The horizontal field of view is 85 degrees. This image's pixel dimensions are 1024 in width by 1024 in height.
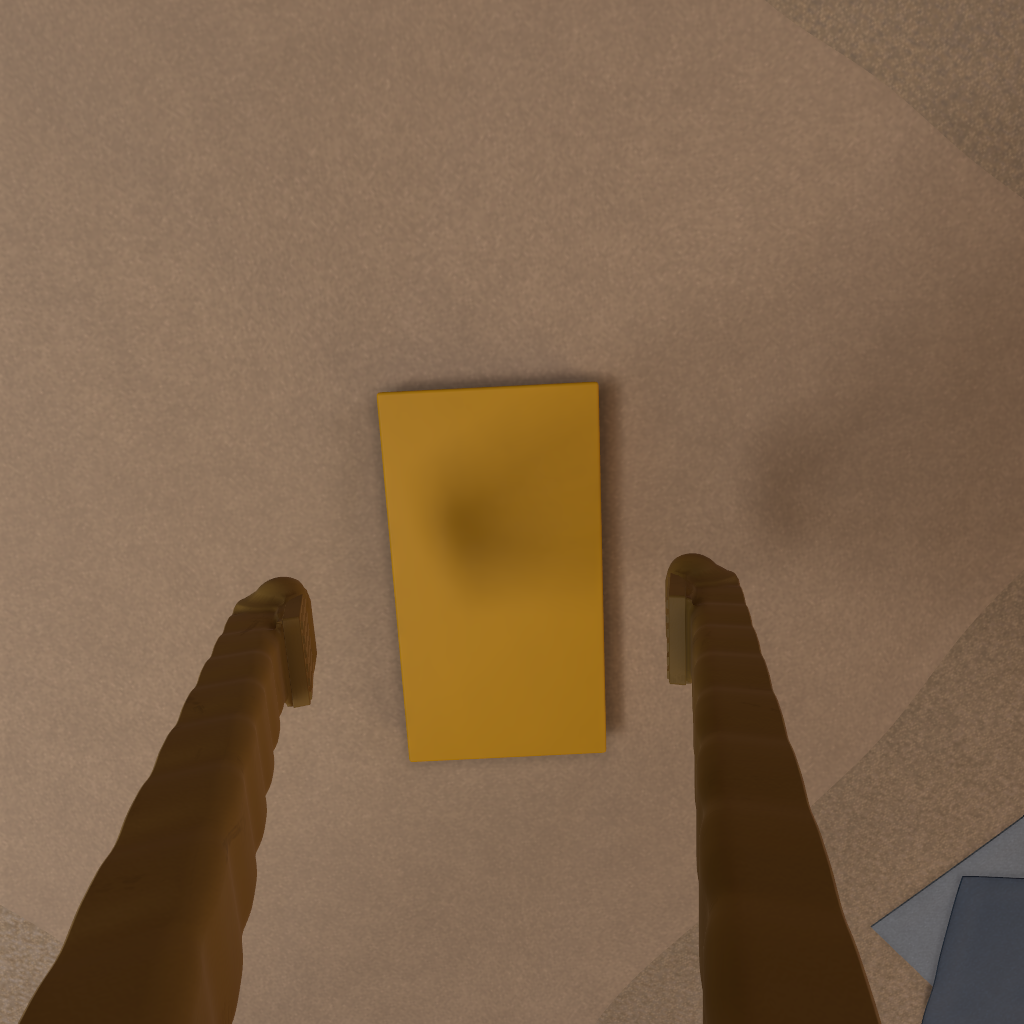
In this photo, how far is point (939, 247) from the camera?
1.011ft

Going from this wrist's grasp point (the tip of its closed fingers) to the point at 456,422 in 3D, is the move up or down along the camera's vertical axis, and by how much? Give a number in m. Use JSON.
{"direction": "up", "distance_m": 0.090}

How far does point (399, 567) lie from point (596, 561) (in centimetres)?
11.2

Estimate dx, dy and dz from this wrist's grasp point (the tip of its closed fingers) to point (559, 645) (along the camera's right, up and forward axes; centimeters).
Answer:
(3.7, -3.7, 9.4)

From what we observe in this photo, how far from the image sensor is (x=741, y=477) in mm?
330

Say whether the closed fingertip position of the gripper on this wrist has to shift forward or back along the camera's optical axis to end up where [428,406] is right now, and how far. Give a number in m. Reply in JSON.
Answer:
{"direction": "forward", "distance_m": 0.070}

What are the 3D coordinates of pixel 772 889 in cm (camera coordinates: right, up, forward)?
(3.5, -5.1, 7.5)

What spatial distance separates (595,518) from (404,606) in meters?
0.120

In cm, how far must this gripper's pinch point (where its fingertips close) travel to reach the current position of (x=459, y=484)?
9.8

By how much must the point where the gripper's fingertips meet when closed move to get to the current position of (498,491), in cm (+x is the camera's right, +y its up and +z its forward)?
(0.2, 5.2, 7.8)

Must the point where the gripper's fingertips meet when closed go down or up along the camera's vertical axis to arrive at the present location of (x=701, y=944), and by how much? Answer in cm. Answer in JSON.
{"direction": "down", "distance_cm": 2.5}

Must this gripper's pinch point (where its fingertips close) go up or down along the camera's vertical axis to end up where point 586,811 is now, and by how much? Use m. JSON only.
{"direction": "down", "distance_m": 0.157}

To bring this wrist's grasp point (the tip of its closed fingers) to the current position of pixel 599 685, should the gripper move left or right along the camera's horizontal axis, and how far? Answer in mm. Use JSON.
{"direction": "right", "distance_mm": 61}

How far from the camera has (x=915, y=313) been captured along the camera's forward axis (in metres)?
0.314

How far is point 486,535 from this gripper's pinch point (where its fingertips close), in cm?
8.7

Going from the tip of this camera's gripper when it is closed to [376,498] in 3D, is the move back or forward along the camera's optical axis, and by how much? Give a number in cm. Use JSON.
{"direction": "forward", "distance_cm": 10.1}

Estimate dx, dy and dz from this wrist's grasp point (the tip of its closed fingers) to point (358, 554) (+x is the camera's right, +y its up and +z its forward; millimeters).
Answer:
(-84, 15, 107)

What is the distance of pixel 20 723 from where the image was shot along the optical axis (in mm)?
354

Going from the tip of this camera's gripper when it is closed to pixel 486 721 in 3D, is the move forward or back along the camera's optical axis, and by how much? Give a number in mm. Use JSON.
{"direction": "forward", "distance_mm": 102}

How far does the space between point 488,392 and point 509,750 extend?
0.211 meters
